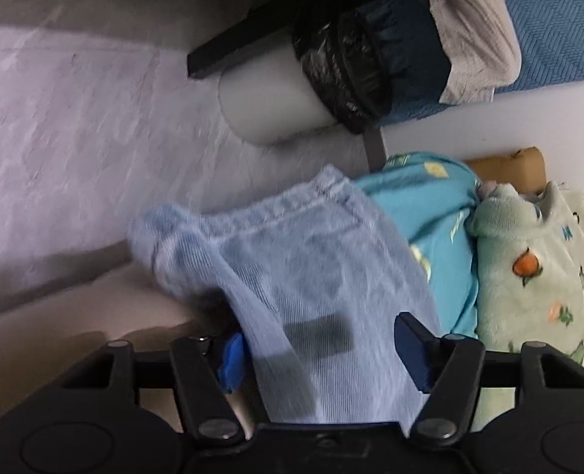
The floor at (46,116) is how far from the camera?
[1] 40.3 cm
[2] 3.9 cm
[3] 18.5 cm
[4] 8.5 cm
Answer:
[1]
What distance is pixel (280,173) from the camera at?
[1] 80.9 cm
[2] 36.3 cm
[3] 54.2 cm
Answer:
[1]
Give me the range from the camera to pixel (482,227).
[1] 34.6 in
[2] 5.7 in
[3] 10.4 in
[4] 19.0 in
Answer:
[4]
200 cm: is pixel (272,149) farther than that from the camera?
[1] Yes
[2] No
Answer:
[2]
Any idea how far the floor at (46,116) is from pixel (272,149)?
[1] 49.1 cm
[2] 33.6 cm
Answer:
[1]
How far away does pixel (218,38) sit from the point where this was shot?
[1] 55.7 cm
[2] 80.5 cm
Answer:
[1]
